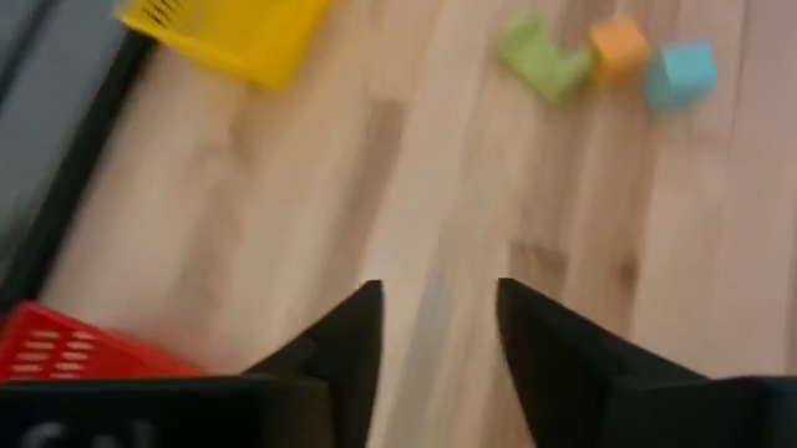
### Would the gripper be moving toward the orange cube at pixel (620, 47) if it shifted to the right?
yes

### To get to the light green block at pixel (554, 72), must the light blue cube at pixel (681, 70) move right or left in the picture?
left

